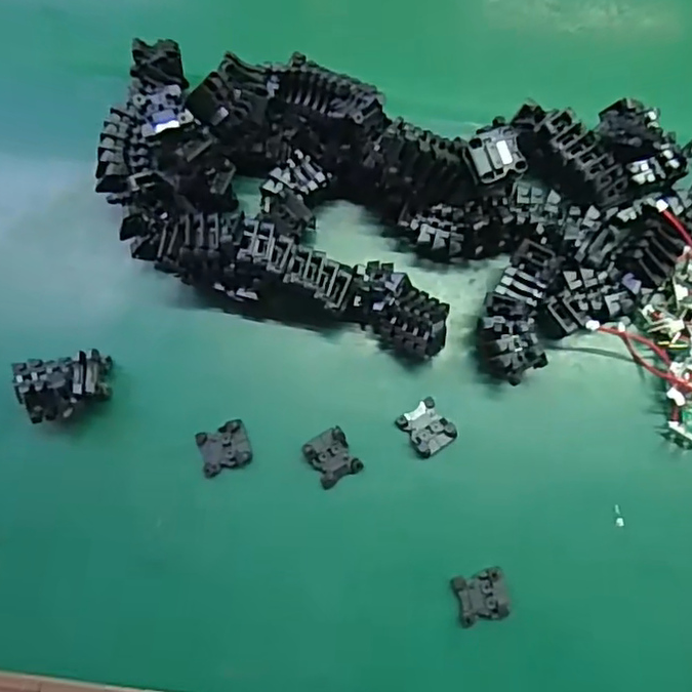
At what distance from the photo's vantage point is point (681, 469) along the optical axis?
300mm

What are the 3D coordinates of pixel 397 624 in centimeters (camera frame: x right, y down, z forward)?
(2.4, 12.8, 28.4)

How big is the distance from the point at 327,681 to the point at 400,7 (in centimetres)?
105.8

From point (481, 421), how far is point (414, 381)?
3.8cm

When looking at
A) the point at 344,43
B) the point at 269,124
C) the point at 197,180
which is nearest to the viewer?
the point at 197,180

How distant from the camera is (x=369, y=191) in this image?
0.31m

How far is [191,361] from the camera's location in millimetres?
307

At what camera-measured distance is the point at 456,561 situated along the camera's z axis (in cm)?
29.4

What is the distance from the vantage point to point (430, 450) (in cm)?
29.3

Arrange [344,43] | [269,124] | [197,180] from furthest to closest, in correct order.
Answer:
[344,43]
[269,124]
[197,180]

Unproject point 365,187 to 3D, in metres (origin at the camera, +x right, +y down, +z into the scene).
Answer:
(0.010, -0.079, 0.307)

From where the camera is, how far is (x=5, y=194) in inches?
12.84

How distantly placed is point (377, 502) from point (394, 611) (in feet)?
0.16

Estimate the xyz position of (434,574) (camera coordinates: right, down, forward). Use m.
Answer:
(0.041, 0.108, 0.291)

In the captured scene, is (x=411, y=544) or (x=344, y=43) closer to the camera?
(x=411, y=544)

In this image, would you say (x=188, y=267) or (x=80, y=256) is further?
(x=80, y=256)

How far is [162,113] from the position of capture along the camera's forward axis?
0.26 m

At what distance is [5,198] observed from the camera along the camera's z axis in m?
0.33

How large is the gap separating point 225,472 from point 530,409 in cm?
15.2

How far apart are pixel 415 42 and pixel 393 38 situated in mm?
40

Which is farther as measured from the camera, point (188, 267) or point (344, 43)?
point (344, 43)

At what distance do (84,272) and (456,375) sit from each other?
7.75 inches

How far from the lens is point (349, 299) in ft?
0.94
